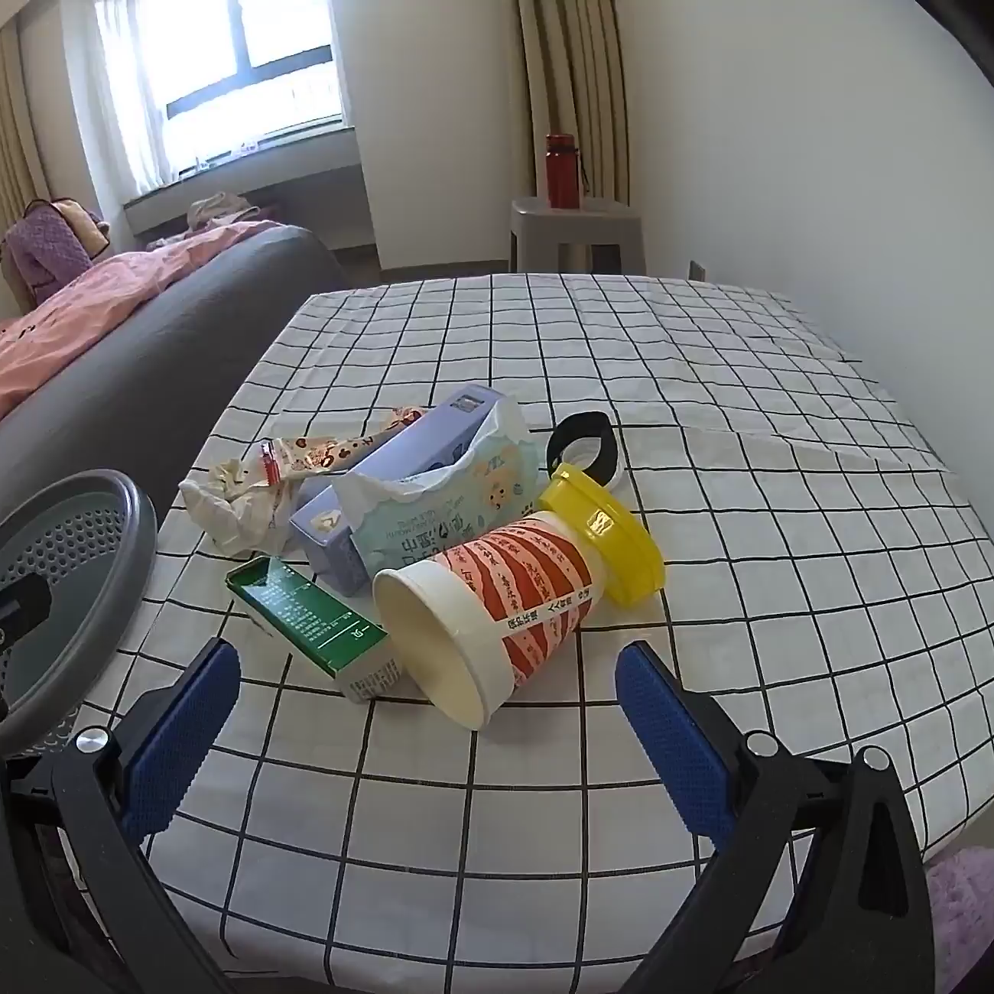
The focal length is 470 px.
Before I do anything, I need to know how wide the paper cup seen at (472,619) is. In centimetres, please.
approximately 6 centimeters
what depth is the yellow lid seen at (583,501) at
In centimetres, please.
approximately 19 centimeters
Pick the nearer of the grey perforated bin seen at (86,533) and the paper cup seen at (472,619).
the paper cup
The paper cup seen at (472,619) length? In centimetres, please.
approximately 10 centimeters
